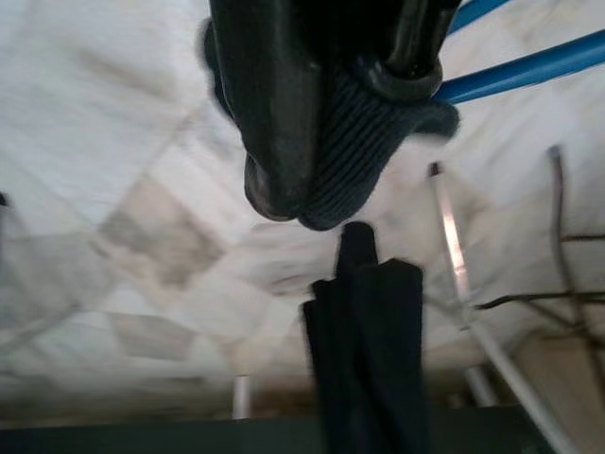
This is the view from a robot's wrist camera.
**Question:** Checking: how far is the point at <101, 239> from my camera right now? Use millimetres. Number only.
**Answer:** 992

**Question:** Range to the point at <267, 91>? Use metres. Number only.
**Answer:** 0.072

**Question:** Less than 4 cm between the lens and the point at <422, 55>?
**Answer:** nope

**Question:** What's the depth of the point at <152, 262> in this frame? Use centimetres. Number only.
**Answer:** 105.8

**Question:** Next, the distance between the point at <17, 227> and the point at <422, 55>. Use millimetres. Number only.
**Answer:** 1148

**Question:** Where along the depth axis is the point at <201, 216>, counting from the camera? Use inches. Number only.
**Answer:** 38.3

